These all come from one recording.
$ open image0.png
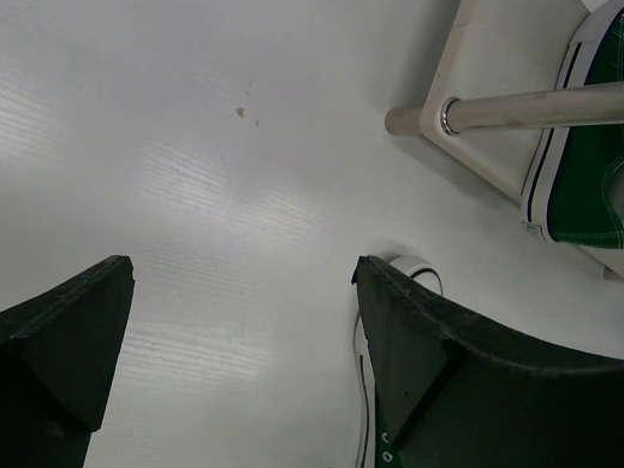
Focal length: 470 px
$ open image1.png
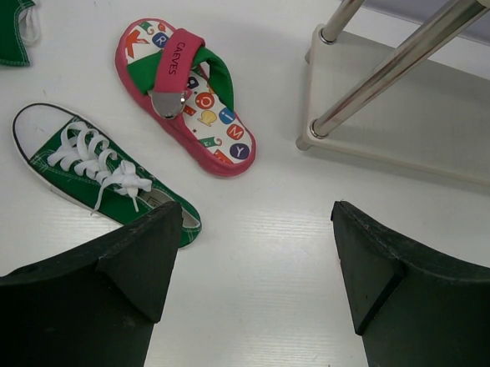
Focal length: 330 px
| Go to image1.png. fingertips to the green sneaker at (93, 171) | 28.0cm |
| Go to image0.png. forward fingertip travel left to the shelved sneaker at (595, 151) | 21.0cm |
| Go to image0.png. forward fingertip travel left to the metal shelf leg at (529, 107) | 16.7cm |
